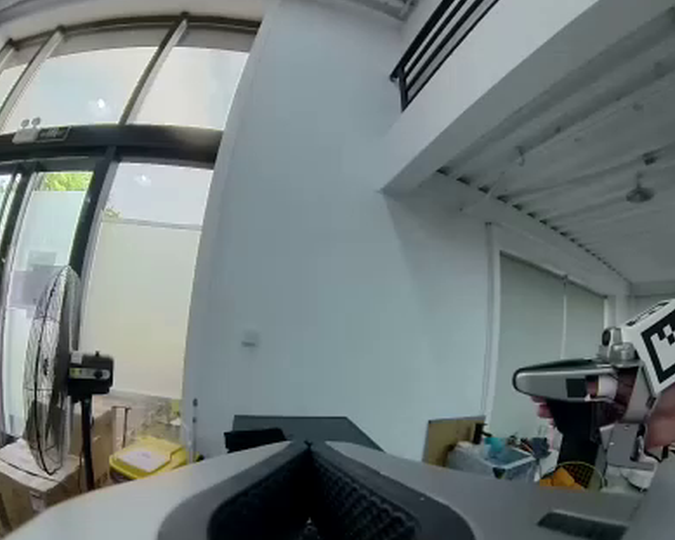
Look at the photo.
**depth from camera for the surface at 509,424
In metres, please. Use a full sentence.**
The z-distance from the camera to the surface at 509,424 is 2.053 m.

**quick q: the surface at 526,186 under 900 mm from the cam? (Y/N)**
N.

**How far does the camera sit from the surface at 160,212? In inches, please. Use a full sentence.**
The surface at 160,212 has a depth from the camera of 67.3 in.

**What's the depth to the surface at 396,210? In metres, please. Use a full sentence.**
The depth of the surface at 396,210 is 1.960 m.

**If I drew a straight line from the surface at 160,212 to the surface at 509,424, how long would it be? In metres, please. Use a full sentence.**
From the surface at 160,212 to the surface at 509,424 it is 3.570 m.

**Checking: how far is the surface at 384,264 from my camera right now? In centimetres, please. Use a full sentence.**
The surface at 384,264 is at a depth of 183.0 cm.

